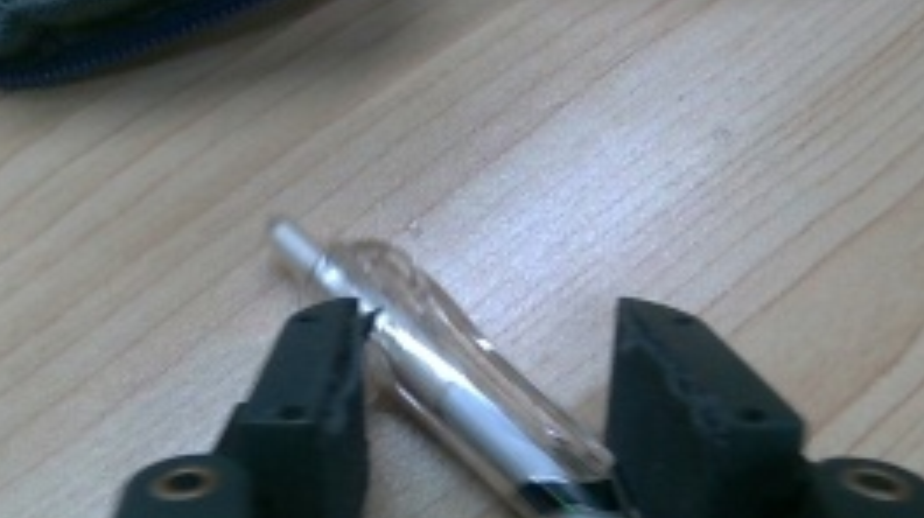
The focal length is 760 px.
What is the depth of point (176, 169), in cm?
12.5
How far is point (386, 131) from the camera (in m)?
0.13
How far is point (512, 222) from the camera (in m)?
0.12
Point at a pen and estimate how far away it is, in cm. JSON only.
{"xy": [516, 435], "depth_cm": 10.3}
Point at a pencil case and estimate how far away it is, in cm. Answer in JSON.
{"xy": [26, 19], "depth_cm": 11.6}
